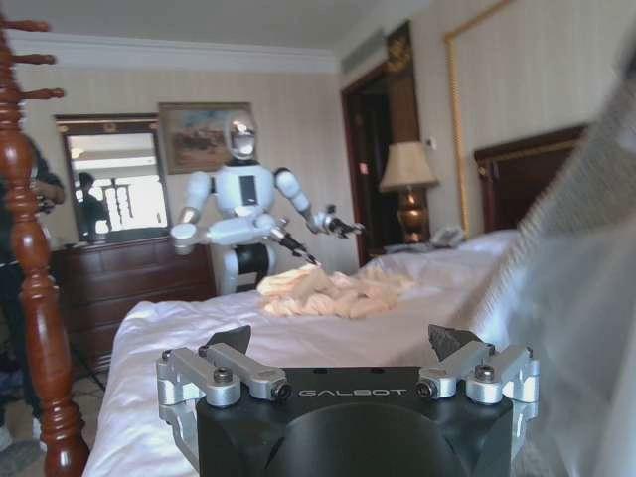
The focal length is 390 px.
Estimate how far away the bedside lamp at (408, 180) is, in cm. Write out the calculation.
Physical size ≈ 60.7 cm
Endpoints: (402, 226), (414, 141)
Apparent size = sqrt((414 - 402)^2 + (226 - 141)^2) = 86 px
Distance = focal length * physical size / apparent size = 390 * 60.7 / 86 = 275.3 cm
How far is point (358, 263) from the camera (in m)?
4.20
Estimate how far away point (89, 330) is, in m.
2.75
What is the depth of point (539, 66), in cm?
209.0
